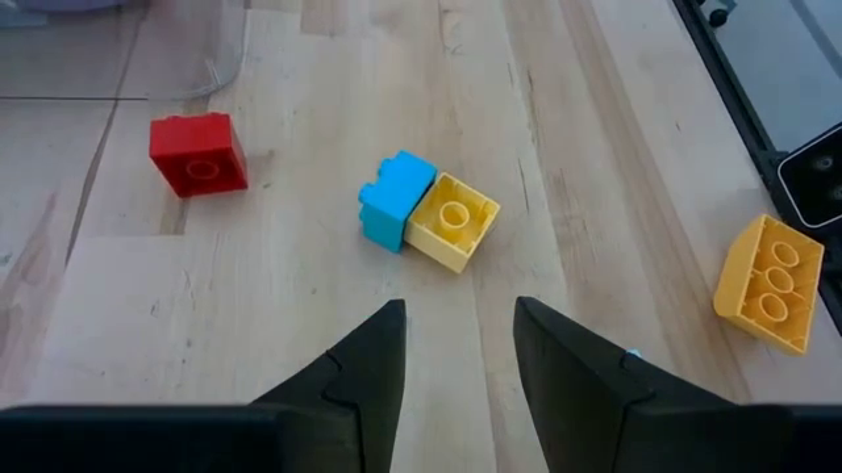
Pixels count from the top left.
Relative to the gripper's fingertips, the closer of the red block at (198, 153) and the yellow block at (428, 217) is the yellow block.
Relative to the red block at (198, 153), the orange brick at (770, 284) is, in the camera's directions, 25.3 cm right, 5.7 cm down and 1.6 cm forward.
